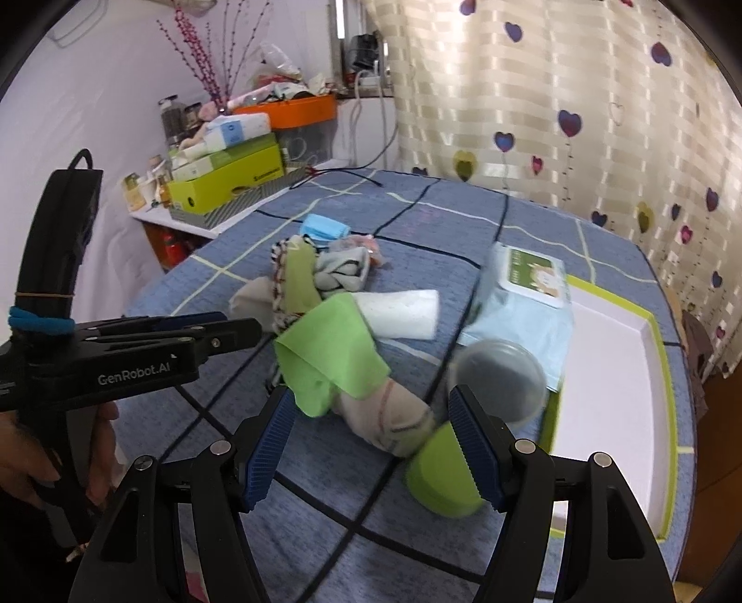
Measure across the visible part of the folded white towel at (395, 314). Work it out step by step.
Actual size: about 4.3 cm
Edges: (395, 292), (397, 338)
Apparent size = sqrt((397 - 395)^2 + (338 - 292)^2) = 46 px
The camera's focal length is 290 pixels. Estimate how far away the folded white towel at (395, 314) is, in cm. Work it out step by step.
Distance from the camera = focal length * actual size / apparent size = 290 * 4.3 / 46 = 27.1 cm
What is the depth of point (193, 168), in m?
0.463
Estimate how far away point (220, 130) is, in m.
0.453
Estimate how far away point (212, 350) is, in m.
0.138
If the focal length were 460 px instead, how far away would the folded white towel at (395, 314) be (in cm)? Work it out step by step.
Distance from the camera = focal length * actual size / apparent size = 460 * 4.3 / 46 = 43.0 cm
